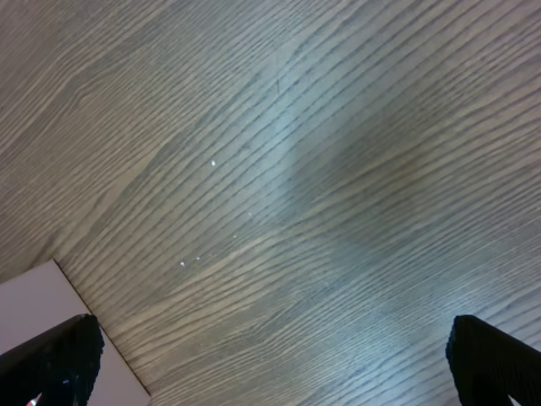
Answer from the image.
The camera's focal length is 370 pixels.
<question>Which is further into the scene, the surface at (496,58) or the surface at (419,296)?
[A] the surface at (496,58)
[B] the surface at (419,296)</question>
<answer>[B]</answer>
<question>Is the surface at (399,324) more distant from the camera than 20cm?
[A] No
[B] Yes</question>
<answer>[B]</answer>
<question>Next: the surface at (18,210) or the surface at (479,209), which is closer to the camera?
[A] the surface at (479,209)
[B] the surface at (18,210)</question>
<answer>[A]</answer>
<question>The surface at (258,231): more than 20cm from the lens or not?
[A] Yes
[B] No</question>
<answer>[A]</answer>
